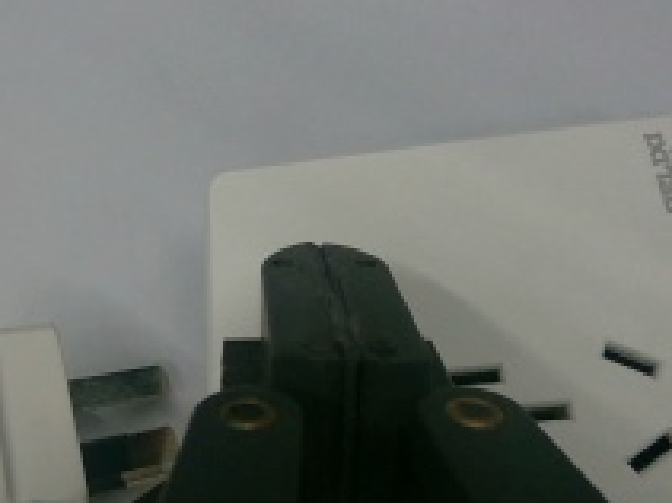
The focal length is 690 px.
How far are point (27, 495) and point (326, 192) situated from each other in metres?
0.07

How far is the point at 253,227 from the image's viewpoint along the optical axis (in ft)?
0.40

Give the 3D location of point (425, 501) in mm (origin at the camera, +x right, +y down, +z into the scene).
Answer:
(9, 26, 72)

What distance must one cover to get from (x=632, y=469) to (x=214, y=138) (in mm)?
105

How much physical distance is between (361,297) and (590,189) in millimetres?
54

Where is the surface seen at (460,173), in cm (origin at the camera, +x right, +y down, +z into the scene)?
(2.1, -1.3, 12.3)

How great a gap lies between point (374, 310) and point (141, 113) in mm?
101

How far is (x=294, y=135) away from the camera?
0.16 meters

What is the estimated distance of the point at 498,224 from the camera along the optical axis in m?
0.12

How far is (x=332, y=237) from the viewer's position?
120mm

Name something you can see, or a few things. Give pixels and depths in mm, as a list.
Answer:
- power strip [539,249]: 117 mm

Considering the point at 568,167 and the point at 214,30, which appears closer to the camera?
the point at 568,167

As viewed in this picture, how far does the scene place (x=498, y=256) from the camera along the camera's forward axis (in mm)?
117

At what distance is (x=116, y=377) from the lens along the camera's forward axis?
127 millimetres

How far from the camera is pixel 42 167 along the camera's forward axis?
158 mm

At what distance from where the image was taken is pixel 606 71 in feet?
0.51

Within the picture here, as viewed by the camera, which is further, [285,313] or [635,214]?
[635,214]

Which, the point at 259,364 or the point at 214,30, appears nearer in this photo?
the point at 259,364
